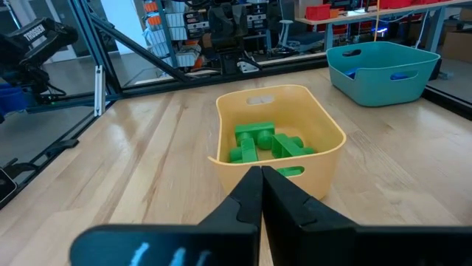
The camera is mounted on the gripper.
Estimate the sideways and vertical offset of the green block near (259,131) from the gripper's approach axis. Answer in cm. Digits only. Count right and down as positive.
[+2.4, +6.7]
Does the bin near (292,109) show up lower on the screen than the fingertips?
no
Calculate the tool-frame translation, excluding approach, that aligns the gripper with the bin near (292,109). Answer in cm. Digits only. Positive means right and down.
[+7.8, +4.1]
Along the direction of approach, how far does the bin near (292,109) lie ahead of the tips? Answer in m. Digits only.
0.276
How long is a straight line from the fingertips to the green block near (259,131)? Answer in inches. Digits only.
9.9
